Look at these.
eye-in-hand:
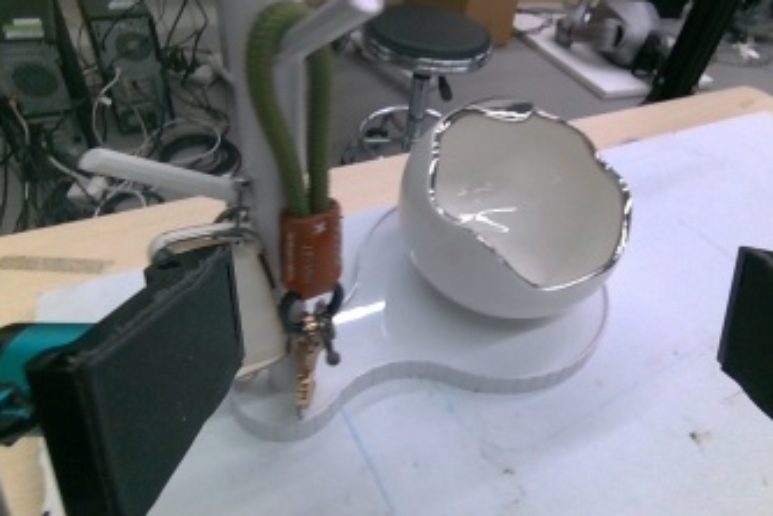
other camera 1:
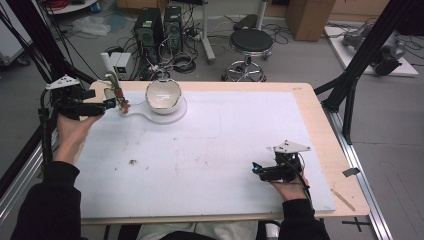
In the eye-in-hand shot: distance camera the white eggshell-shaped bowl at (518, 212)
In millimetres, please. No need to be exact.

341 mm.

